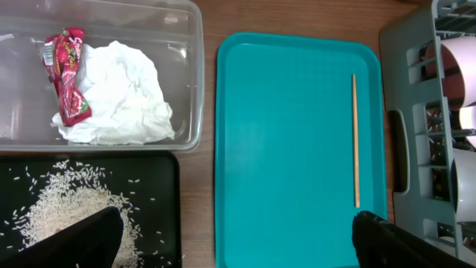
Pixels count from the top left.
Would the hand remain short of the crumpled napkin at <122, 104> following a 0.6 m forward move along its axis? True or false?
false
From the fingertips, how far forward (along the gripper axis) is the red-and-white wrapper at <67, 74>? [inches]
Estimated 9.6 in.
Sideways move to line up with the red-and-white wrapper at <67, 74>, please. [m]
Just about 0.224 m to the left.
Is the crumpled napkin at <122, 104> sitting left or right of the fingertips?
The crumpled napkin at <122, 104>? left.
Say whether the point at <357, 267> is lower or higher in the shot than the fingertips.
The point at <357, 267> is lower in the shot.
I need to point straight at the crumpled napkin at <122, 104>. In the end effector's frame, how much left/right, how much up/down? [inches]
Move the gripper 6.6 in to the left and 1.6 in down.
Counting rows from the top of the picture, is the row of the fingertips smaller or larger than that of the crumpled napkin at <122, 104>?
The row number is larger for the fingertips.
